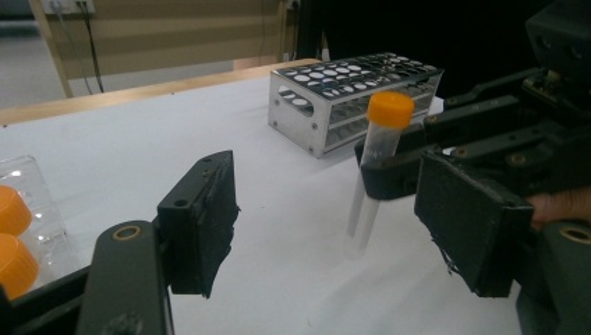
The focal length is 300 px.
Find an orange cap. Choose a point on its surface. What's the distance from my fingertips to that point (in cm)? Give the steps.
Where the fingertips would meet: pixel (321, 172), depth ≈ 11.2 cm
Orange cap: pixel (390, 108), depth ≈ 13.9 cm
Ahead = object depth - fingertip depth = 13.9 - 11.2 = 2.7 cm
Right of the fingertips ≈ 3.4 cm
Down from the fingertips ≈ -2.9 cm
Distance = √(ahead² + right² + down²) = √(2.7² + 3.4² + (-2.9)²) = 5.2 cm
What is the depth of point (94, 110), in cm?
39.9
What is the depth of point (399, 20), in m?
1.17
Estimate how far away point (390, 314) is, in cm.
20.5
